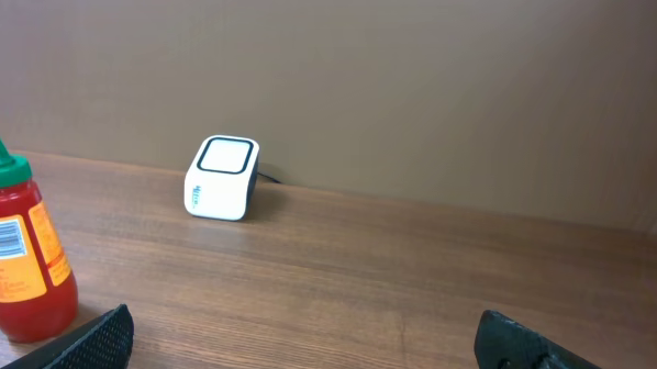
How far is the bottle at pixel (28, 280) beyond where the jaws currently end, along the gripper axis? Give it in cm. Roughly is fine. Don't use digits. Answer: fifteen centimetres
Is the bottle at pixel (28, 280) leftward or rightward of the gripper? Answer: left
